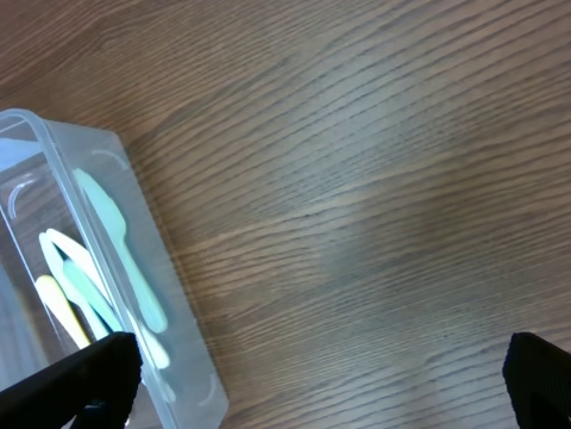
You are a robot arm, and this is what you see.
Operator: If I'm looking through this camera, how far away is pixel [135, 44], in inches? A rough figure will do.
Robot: 14 in
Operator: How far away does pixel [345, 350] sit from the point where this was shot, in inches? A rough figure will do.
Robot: 14 in
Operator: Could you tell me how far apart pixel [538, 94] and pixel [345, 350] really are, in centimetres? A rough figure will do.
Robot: 26 cm
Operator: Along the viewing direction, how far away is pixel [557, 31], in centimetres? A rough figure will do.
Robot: 26 cm
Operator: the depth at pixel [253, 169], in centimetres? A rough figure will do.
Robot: 34 cm
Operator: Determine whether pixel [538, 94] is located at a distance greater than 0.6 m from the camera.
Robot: no
